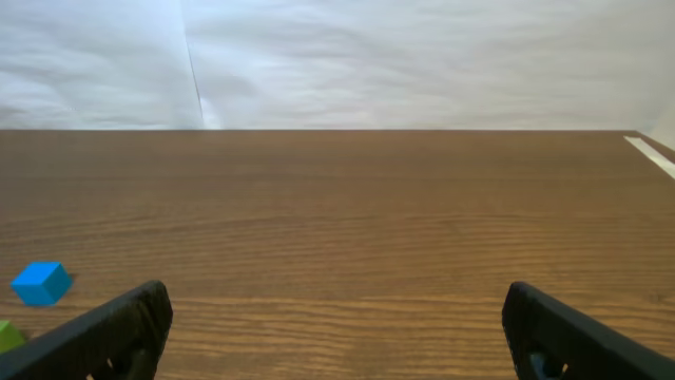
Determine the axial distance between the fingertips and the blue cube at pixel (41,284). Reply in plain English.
That'd be 143 millimetres.
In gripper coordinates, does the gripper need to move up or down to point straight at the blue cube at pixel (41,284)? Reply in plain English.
The gripper should go down.
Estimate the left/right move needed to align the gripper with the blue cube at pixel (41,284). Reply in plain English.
Approximately 254 millimetres to the left.
